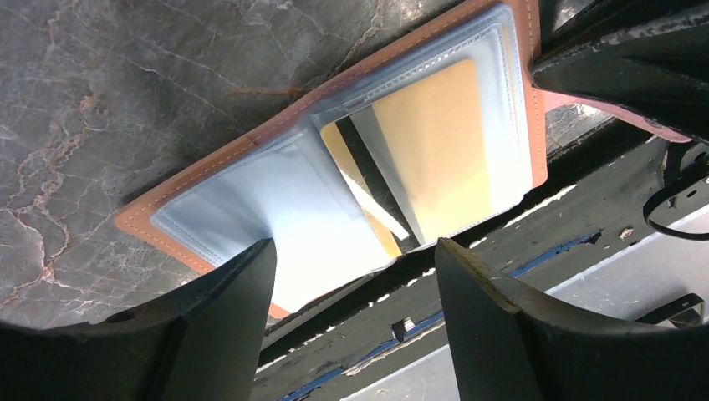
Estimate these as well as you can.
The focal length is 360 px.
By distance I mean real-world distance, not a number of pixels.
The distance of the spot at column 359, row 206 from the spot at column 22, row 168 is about 0.110 metres.
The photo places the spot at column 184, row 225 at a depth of 0.134 metres.
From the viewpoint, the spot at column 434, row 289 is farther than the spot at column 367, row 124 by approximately 0.115 metres.
